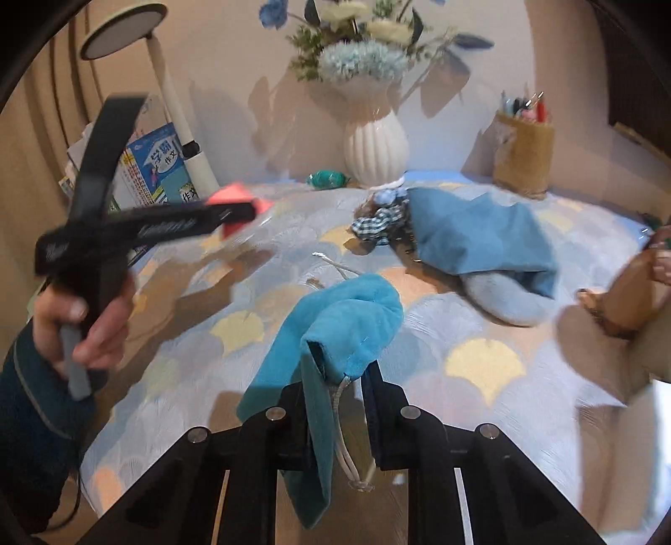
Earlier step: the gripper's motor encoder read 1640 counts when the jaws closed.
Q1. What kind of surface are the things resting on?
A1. They are on a table with a pastel cover in a scalloped pattern.

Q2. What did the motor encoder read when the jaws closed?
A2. 1640 counts

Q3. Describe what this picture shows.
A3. Black gripper jaws hold a teal drawstring pouch over a table, while a hand on the left holds another black gripper with something red at its tip, and a vase of flowers stands at the back.

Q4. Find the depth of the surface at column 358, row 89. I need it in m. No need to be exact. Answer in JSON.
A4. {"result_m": 0.24}

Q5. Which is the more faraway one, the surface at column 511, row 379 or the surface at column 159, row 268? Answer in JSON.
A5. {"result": "surface at column 159, row 268"}

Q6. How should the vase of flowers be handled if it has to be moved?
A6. Hold the vase steadily by its body and keep it upright so it doesn't tip or crush the flowers.

